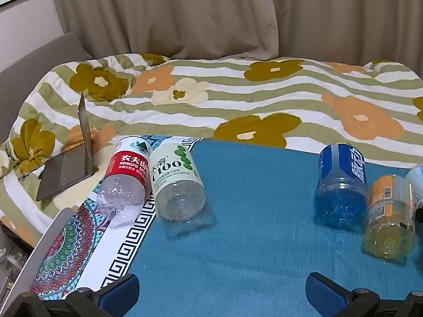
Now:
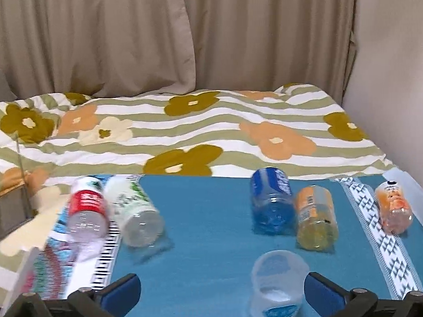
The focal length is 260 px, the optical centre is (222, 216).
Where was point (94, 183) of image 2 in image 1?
[139, 144]
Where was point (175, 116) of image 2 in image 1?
[255, 81]
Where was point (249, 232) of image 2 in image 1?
[308, 220]
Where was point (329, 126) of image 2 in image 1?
[418, 111]
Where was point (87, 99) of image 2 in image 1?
[165, 60]
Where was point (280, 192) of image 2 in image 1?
[351, 177]
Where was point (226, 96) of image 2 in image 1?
[311, 65]
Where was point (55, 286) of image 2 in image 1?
[82, 251]
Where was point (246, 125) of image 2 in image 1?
[330, 97]
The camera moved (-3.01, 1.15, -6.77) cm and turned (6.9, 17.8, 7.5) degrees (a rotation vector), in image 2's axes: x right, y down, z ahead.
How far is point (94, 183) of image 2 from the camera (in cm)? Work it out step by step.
Match in image 1: (139, 144)
Lens distortion: too large to triangulate
Estimated depth ≈ 37.1 cm
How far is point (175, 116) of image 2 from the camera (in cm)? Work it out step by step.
Match in image 1: (255, 81)
Lens distortion: too large to triangulate
Estimated depth ≈ 105.9 cm
